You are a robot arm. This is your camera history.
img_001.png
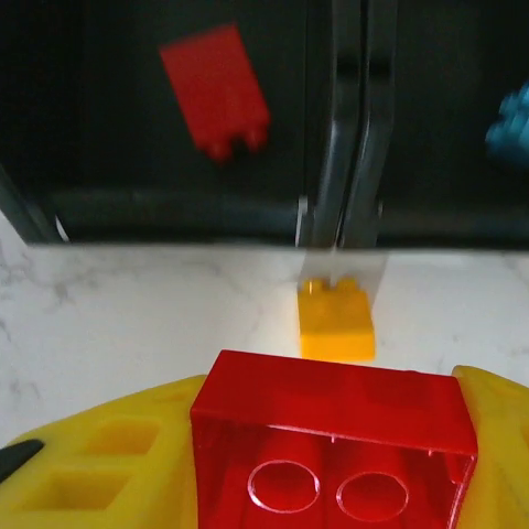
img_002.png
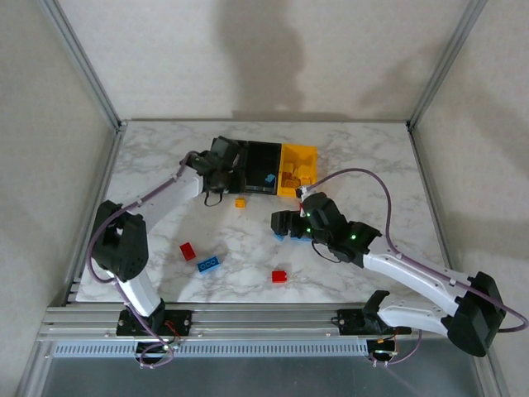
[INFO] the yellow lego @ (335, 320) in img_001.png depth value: 18.5 cm.
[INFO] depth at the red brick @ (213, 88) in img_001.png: 16.8 cm.
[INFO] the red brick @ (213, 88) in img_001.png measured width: 3.2 cm.
